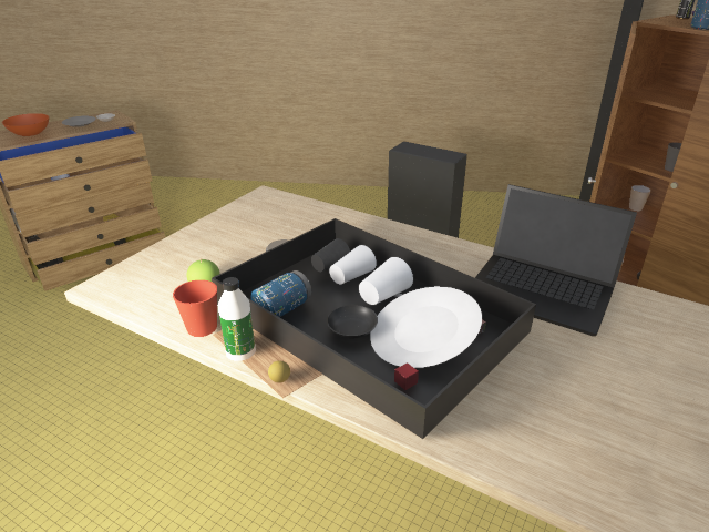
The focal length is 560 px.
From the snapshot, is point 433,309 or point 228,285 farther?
point 433,309

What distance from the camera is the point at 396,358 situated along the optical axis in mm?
1131

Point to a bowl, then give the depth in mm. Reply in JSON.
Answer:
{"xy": [351, 320], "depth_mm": 1247}

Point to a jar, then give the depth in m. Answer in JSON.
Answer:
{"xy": [283, 293], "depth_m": 1.228}

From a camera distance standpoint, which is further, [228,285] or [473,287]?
[473,287]

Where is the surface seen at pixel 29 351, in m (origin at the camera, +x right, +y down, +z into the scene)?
(-1.273, 0.338, 2.242)

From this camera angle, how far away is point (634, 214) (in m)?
1.281

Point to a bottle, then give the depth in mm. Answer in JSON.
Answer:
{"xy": [236, 321], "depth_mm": 1095}

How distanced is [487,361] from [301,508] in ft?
2.838

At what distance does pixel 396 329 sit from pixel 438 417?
0.878 feet

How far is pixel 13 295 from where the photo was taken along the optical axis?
101.32 inches

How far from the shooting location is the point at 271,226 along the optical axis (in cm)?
164.4

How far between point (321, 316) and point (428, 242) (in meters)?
0.444

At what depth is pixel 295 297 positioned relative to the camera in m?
1.247

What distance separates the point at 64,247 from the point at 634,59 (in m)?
2.586

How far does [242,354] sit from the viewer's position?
1139 mm

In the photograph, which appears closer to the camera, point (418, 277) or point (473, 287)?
point (473, 287)

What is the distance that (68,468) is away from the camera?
1769 millimetres

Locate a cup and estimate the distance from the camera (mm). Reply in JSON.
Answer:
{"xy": [353, 265], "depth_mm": 1350}

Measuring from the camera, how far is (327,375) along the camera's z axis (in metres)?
1.101

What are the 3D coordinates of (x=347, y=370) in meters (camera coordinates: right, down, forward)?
(-0.013, 0.197, 1.045)
